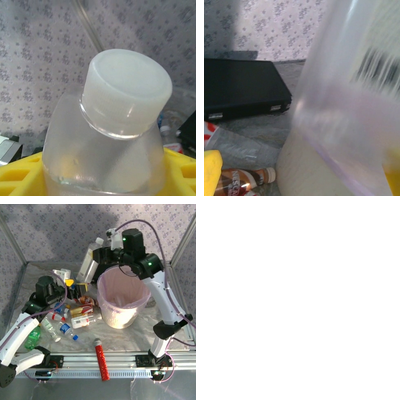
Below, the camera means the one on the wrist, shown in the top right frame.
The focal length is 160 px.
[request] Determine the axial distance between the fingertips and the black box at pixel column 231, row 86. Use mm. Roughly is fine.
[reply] 352 mm.
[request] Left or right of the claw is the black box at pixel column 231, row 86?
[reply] Left.
